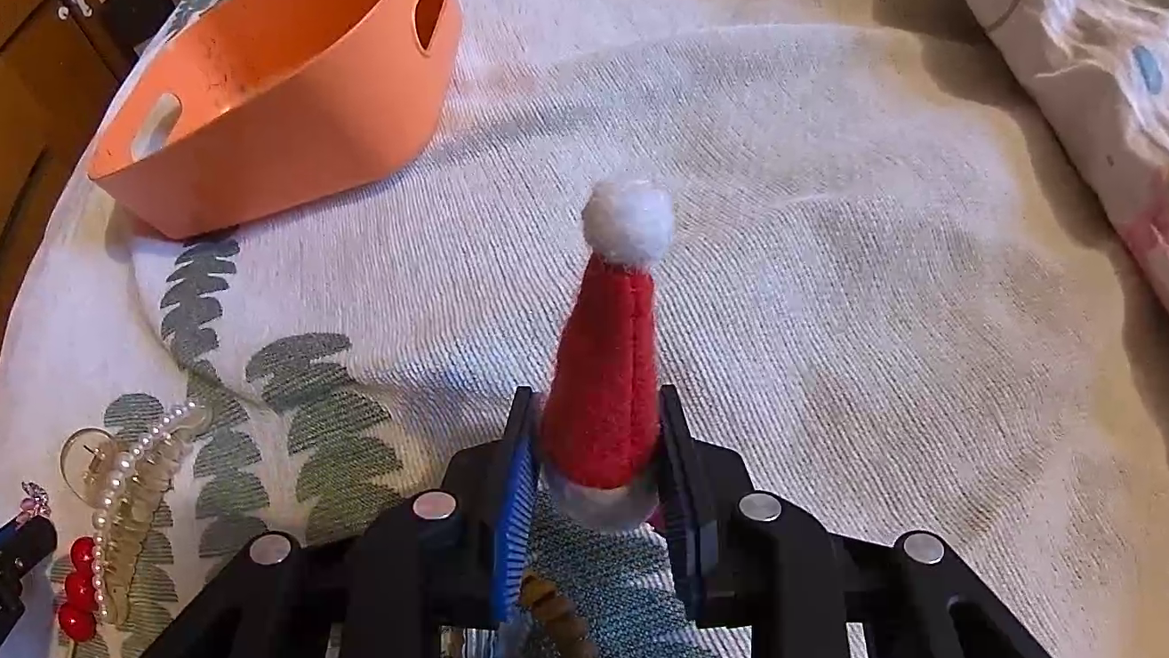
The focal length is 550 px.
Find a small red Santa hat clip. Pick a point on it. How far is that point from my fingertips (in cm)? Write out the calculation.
Where the fingertips would meet: pixel (598, 418), depth ≈ 12.9 cm
Small red Santa hat clip: pixel (600, 427), depth ≈ 8.8 cm
Ahead = object depth − fingertip depth = 8.8 − 12.9 = -4.1 cm
Right of the fingertips ≈ 0.0 cm
Down from the fingertips ≈ -1.0 cm
Distance = √(ahead² + right² + down²) = √((-4.1)² + 0.0² + (-1.0)²) = 4.2 cm
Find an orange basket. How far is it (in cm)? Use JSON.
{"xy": [308, 86], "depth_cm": 16.0}
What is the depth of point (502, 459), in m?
0.09
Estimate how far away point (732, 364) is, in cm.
14.9
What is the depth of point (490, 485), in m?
0.08
